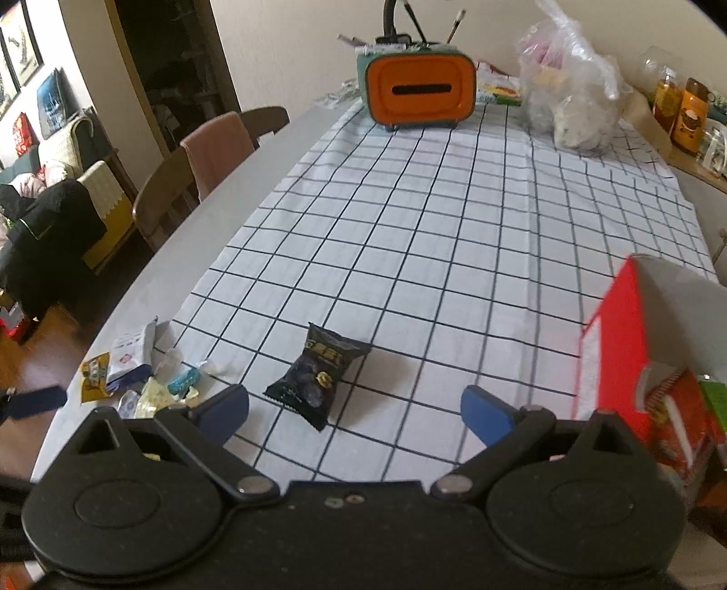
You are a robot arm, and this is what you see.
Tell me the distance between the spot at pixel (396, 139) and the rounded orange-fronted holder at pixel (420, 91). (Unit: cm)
9.6 centimetres.

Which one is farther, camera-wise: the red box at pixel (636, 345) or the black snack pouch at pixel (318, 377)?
The black snack pouch.

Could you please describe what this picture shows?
A black snack packet lies on a table with a white and black checked cloth, with wrappers on the left, an open red box on the right, an orange-fronted holder and a clear plastic bag at the back, and the dark gripper in the foreground.

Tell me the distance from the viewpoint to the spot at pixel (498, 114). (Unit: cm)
55.1 centimetres.

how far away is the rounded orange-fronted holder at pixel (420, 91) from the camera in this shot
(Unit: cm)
46.5 centimetres.

